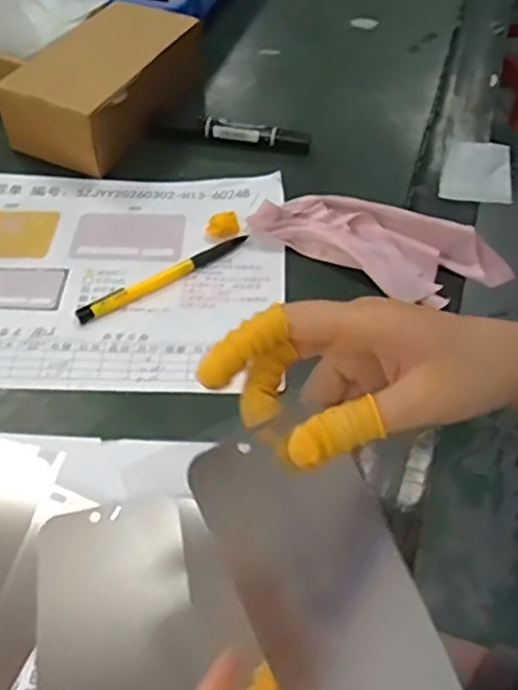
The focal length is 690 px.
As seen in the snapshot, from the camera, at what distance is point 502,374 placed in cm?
31.5

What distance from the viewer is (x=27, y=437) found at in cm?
42.1

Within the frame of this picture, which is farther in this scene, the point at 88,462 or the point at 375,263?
the point at 375,263

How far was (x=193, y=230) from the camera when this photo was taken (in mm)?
537

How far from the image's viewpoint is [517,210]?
1.458 meters

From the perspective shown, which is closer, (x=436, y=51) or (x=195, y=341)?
(x=195, y=341)

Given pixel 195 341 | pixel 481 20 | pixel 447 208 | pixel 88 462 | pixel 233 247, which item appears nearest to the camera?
pixel 88 462

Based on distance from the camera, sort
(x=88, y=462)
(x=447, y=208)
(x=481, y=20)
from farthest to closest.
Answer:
(x=481, y=20) → (x=447, y=208) → (x=88, y=462)

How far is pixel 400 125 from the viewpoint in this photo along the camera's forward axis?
0.641m

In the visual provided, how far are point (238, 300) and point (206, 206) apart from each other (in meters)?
0.105

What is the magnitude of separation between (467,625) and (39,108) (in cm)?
94.9

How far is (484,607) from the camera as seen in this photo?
43.57 inches

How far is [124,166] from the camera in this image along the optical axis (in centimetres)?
57.1

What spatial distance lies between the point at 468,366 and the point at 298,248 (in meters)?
0.238

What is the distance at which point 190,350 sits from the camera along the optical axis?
468mm

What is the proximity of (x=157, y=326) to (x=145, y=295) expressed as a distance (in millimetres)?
29

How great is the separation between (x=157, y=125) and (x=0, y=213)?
6.10 inches

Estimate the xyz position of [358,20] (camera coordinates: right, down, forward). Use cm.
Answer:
(11.4, -37.0, 74.6)

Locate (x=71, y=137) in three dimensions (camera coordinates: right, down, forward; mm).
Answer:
(-154, -170, 548)

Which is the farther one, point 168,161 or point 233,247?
point 168,161

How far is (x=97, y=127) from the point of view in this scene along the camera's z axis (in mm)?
549

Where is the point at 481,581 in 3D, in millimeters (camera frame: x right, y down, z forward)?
(352, 369, 1137)

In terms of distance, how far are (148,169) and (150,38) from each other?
5.07 inches
